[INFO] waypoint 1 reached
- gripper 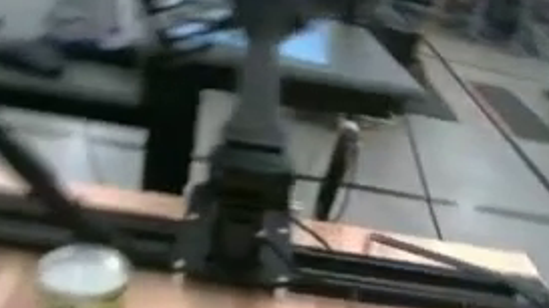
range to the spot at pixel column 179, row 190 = 107 centimeters.
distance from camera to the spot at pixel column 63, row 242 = 72 centimeters.
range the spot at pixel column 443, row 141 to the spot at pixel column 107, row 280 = 372 centimeters.
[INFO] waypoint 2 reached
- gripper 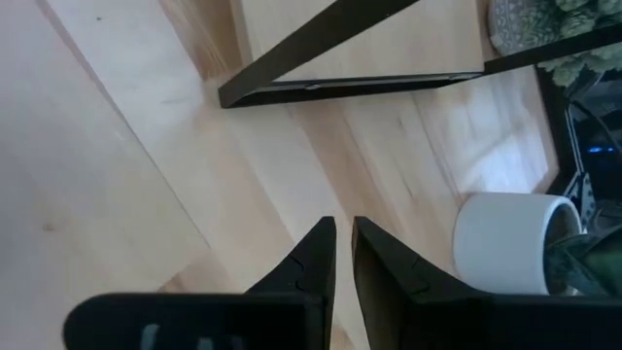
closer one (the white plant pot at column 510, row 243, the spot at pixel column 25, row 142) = The spot at pixel column 25, row 142.
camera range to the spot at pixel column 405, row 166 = 26 centimeters.
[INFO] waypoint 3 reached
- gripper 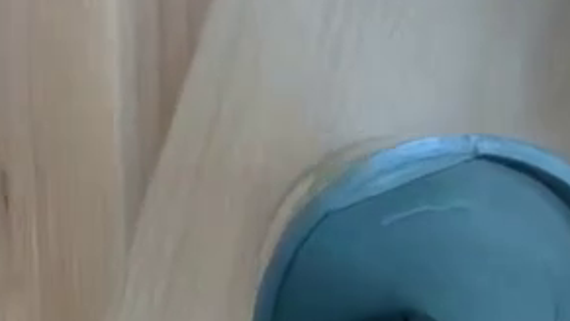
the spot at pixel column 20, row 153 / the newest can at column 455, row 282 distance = 13 centimeters.
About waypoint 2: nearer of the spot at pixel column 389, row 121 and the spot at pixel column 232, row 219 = The spot at pixel column 232, row 219.
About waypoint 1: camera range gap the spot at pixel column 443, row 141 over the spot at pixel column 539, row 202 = 66 centimeters.
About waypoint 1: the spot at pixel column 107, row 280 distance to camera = 50 centimeters.
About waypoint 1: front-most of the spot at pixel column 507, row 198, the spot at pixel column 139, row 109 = The spot at pixel column 139, row 109.
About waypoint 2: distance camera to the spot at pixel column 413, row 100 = 27 centimeters.
